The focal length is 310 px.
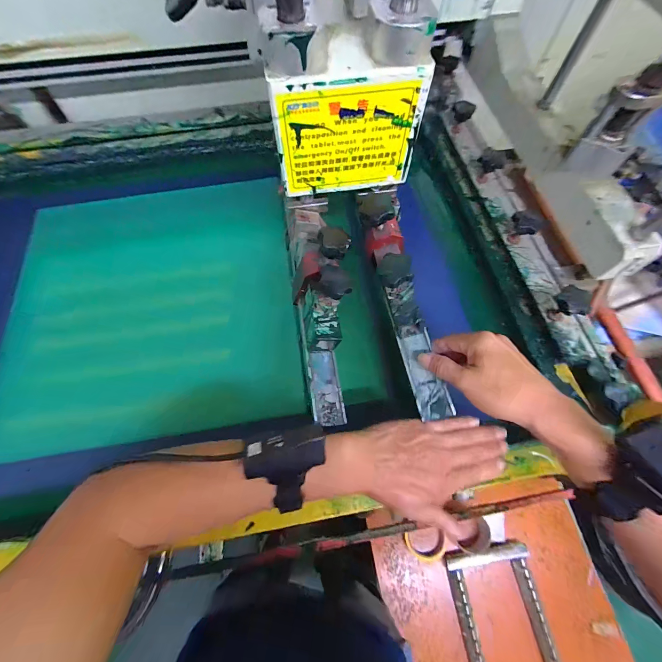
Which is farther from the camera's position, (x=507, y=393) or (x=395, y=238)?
(x=395, y=238)

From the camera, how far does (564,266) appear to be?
54.1 centimetres

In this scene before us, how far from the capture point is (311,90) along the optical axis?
24.6 centimetres

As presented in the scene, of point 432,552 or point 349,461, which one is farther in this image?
point 432,552

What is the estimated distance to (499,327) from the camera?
0.538m

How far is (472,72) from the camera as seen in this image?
0.697m

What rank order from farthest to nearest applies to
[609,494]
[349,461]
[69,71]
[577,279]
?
[69,71]
[577,279]
[349,461]
[609,494]

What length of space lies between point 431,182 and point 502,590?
2.907 ft

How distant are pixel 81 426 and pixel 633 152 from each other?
1.013 meters

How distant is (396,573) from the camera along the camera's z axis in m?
0.677

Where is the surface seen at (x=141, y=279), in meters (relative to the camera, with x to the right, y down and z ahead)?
(-0.415, -0.113, 0.681)

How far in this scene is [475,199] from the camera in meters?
0.616

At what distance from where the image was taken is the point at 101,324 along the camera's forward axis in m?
0.620

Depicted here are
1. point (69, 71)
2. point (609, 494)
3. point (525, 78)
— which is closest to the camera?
point (609, 494)

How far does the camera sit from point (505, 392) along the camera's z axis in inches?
11.05

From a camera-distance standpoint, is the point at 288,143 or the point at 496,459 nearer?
the point at 288,143

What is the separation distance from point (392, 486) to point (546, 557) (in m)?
0.667

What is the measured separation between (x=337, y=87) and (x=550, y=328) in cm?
44.7

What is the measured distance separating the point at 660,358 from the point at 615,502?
63.23 inches

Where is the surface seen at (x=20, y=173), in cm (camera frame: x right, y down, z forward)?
(-68.8, -35.0, 69.1)

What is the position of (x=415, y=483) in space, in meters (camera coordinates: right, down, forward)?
(0.084, 0.154, 0.313)

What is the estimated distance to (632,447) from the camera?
214 millimetres

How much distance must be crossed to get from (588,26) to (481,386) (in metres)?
0.592
